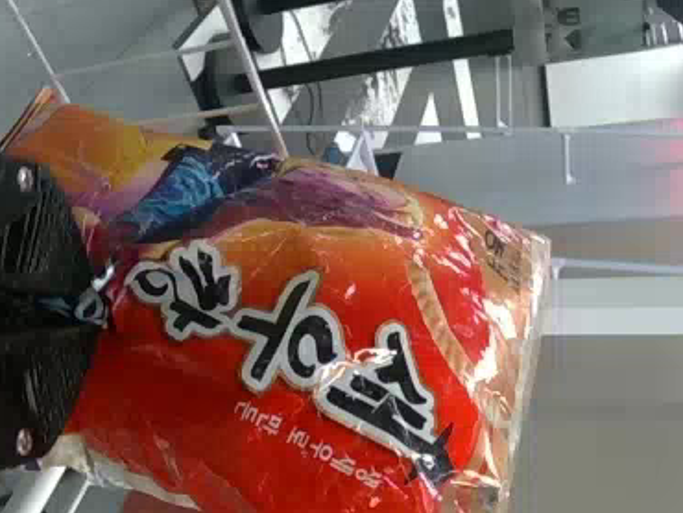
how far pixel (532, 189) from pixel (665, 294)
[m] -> about 1.94m
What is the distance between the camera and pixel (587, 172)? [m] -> about 2.08m
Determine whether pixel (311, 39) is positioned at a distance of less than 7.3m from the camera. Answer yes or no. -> yes
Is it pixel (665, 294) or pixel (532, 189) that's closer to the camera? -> pixel (665, 294)
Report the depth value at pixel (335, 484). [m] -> about 0.11m
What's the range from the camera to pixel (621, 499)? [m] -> about 1.79m
